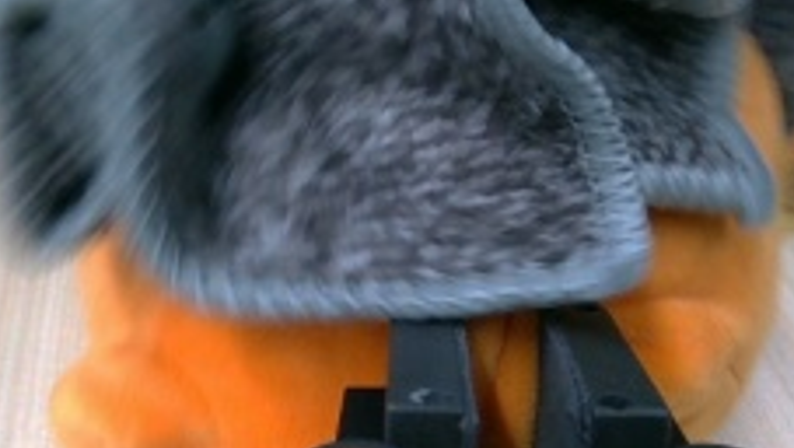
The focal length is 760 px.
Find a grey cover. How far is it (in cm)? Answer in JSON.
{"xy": [473, 103], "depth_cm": 9.0}
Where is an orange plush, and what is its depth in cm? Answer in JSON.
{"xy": [197, 393], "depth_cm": 9.2}
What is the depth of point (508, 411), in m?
0.092
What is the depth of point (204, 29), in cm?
10.0
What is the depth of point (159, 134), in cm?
9.4
